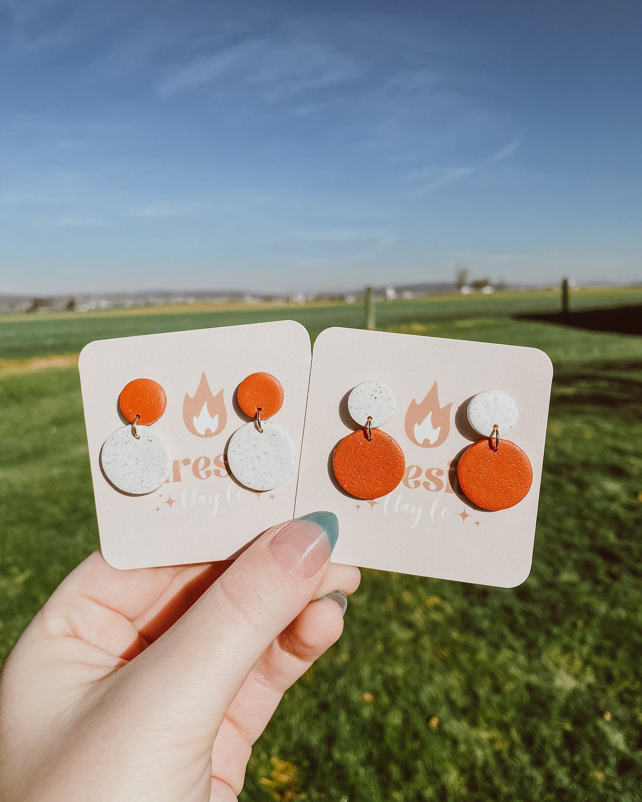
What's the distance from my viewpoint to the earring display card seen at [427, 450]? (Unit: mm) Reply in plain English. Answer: From where the picture was taken, the earring display card seen at [427, 450] is about 149 millimeters away.
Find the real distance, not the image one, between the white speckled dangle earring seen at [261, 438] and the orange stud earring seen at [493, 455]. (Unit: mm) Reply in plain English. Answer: The real-world distance between the white speckled dangle earring seen at [261, 438] and the orange stud earring seen at [493, 455] is approximately 58 millimeters.
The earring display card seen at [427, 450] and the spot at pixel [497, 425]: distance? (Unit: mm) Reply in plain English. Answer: In the real scene, the earring display card seen at [427, 450] and the spot at pixel [497, 425] are separated by 18 millimeters, point to point.
